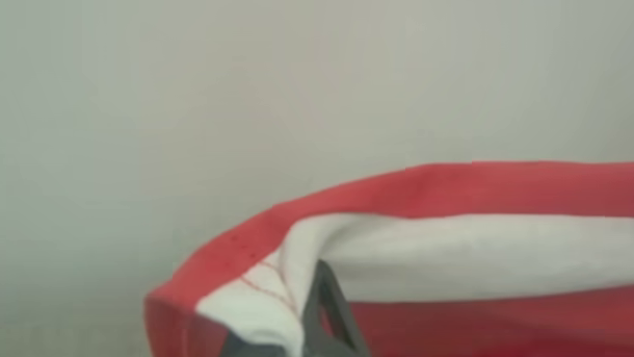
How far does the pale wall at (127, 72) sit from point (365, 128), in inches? Close to 7.6 inches.
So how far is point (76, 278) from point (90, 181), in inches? 3.8 inches or so.
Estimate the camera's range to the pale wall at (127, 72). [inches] 15.1 inches.
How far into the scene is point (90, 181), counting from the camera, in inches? I'd say 15.8 inches.
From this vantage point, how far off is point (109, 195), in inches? 16.3 inches, roughly.
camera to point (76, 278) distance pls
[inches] It's about 16.8 inches away.
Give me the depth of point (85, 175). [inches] 15.7 inches.
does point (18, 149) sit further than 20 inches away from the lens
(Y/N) N
